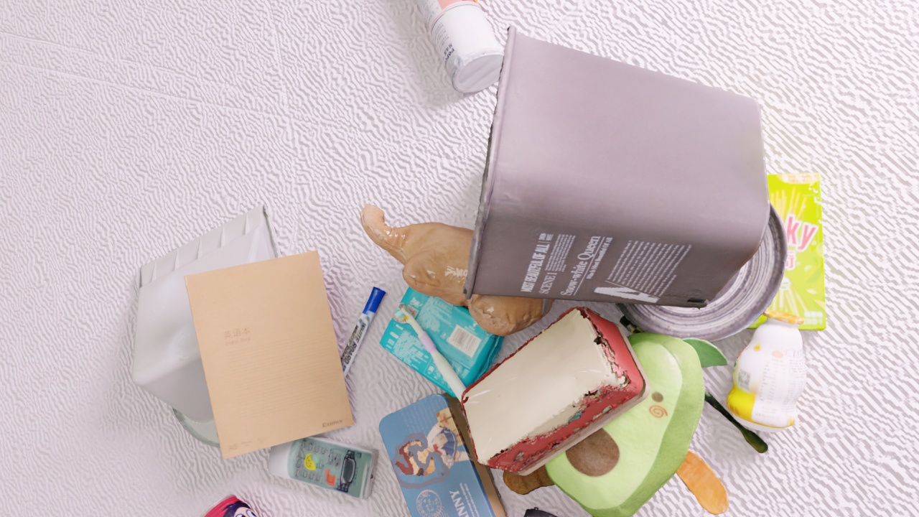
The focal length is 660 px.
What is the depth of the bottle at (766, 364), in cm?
61.7
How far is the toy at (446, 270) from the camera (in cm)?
70.8
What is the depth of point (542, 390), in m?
0.570
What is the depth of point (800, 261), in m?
0.644
